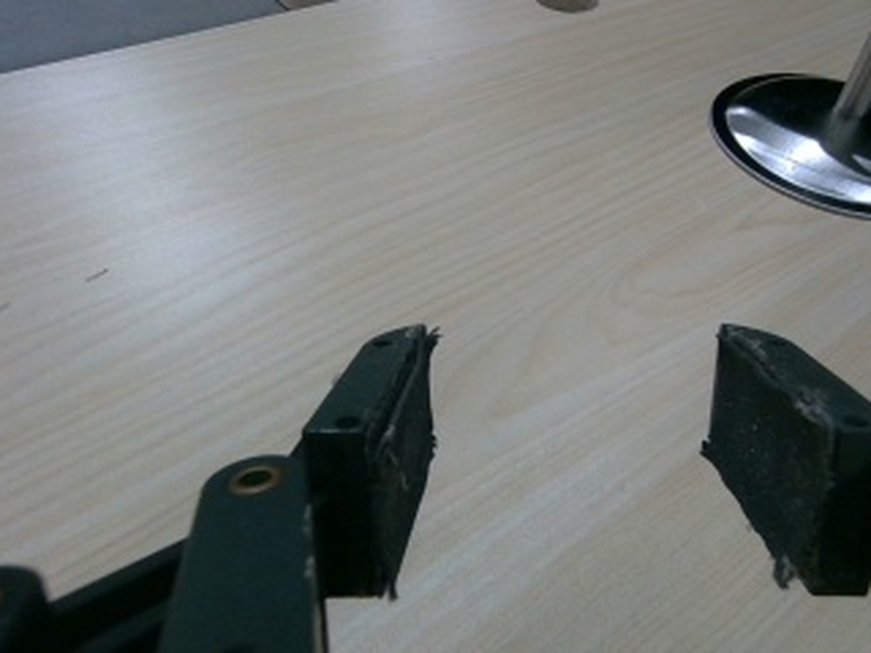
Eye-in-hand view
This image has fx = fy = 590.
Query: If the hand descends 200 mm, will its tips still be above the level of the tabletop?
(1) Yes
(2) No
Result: 2
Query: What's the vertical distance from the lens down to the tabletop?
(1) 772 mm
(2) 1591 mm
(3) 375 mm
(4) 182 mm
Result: 4
